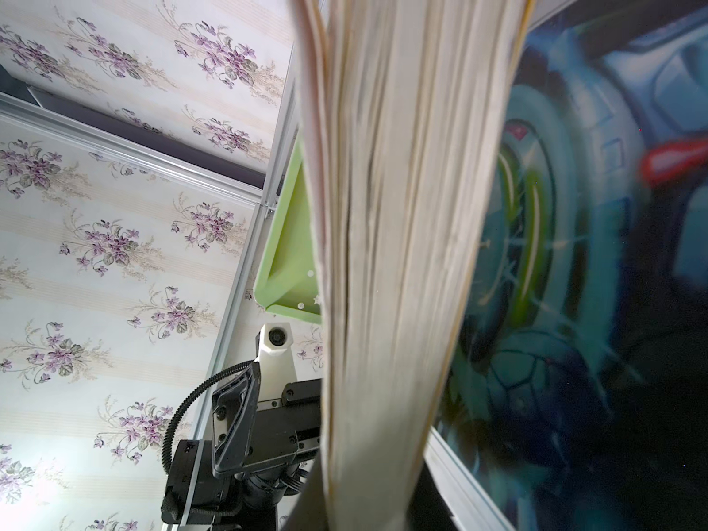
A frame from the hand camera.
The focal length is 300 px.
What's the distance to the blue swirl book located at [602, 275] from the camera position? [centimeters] The depth is 7.7 cm.
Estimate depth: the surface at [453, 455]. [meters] I'd estimate 0.109 m.
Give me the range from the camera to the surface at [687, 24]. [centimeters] It's roughly 7.1 cm from the lens.
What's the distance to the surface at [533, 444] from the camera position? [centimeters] Roughly 8.3 cm.
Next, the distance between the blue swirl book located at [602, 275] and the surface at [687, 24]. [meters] About 0.062 m apart.
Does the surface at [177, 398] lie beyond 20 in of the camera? Yes
